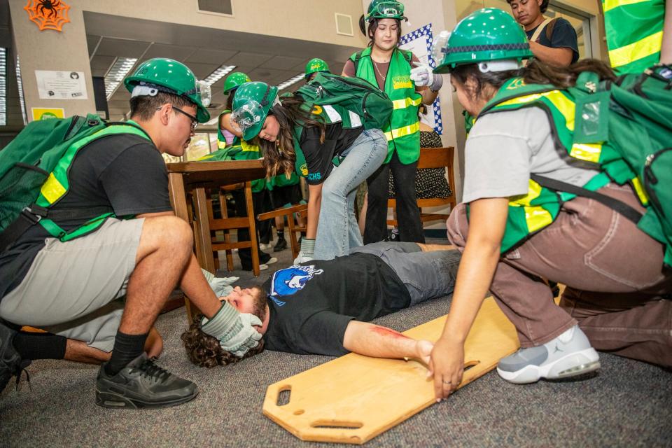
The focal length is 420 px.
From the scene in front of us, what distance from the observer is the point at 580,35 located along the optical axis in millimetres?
6312

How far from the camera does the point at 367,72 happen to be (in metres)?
2.68

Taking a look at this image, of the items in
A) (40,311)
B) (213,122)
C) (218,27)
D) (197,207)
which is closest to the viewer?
(40,311)

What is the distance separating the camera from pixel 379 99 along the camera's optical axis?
7.38ft

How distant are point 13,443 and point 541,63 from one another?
70.2 inches

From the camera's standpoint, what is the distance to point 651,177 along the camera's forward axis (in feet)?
2.74

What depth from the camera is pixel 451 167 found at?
11.0 feet

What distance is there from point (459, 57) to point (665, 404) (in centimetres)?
98

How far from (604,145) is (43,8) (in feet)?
15.8

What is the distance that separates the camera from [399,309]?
198 cm

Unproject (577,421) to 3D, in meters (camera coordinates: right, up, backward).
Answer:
(0.56, -0.46, -0.97)

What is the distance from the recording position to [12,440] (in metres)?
1.21

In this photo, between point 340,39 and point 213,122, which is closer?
point 340,39

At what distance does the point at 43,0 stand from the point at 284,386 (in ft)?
14.8

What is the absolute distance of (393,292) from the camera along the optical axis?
75.5 inches

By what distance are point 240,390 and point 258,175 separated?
182 cm

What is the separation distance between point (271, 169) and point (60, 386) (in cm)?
130

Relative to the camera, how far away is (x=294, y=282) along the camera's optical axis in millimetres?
1704

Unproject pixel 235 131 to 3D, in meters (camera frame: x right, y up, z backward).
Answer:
(-0.83, 0.77, -3.46)

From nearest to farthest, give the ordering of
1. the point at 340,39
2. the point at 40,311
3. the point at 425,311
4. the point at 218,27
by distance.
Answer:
the point at 40,311
the point at 425,311
the point at 218,27
the point at 340,39

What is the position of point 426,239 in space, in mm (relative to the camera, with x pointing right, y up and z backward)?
(935, -155, -4301)

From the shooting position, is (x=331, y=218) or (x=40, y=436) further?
(x=331, y=218)

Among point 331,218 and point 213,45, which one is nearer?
point 331,218
